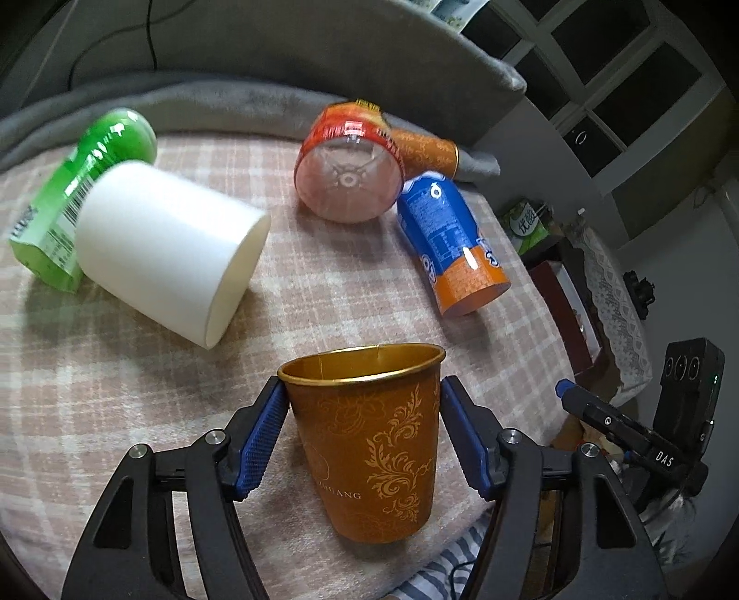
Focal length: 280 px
Q1. please estimate depth for point (135,356)
Give it in cm.
A1. 11.8 cm.

Q2. please estimate depth for point (235,304)
Give it in cm.
A2. 15.3 cm.

Q3. please estimate depth for point (202,384)
Give it in cm.
A3. 13.2 cm.

Q4. please estimate depth for point (498,416)
Give it in cm.
A4. 22.1 cm.

